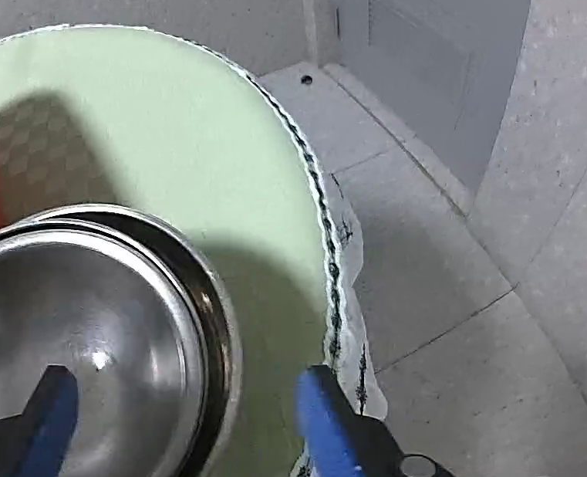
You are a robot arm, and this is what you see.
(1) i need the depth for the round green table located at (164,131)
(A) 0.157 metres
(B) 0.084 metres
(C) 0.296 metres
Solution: (C) 0.296 metres
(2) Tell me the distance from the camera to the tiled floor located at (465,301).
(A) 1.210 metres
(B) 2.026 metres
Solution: (A) 1.210 metres
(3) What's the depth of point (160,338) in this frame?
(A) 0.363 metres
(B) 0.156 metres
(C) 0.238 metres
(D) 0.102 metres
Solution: (B) 0.156 metres
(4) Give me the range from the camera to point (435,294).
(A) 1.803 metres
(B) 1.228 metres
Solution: (B) 1.228 metres
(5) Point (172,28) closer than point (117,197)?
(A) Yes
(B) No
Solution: (B) No
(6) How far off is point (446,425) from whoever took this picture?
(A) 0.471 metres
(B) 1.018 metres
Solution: (B) 1.018 metres
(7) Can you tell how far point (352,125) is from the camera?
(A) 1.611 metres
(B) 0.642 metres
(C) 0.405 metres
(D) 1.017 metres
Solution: (A) 1.611 metres
